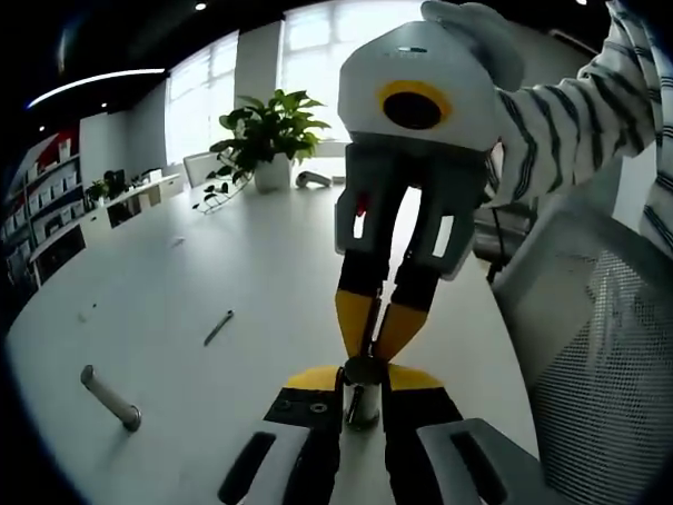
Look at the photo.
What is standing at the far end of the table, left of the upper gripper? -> It is a leafy green plant in a white pot.
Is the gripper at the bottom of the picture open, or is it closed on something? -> Closed on something
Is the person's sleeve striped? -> Yes, the sleeve has dark stripes on a light fabric.
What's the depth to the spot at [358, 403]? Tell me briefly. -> Close to 115 millimetres.
